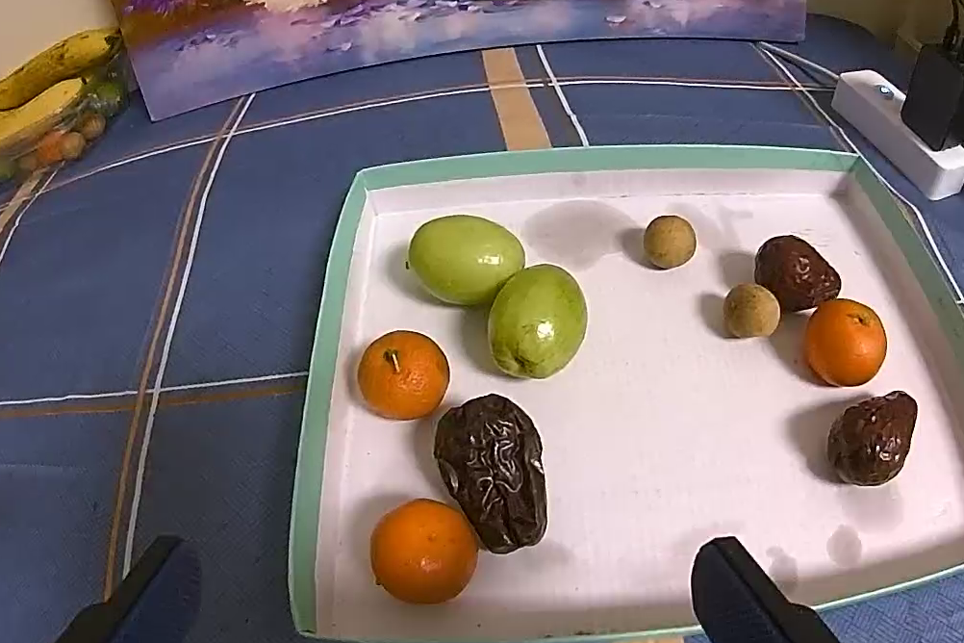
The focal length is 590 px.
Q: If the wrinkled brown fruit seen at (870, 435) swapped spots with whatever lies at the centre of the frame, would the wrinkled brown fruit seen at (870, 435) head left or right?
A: left
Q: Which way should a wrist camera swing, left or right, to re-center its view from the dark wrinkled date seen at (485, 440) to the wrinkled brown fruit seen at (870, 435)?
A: right
